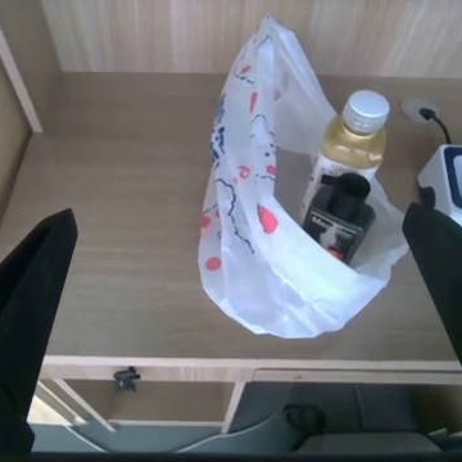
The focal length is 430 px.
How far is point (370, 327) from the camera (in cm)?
46.7
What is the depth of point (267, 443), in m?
1.057
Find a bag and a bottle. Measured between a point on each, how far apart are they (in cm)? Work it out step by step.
Bag: pixel (277, 282), depth ≈ 42.3 cm
Bottle: pixel (354, 143), depth ≈ 42.0 cm
Difference across the image ≈ 15.6 cm
Depth difference = 42.3 − 42.0 = 0.3 cm
Distance = √(difference across the image² + depth difference²) = √(15.6² + 0.3²) = 15.6 cm
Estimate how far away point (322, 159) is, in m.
0.447
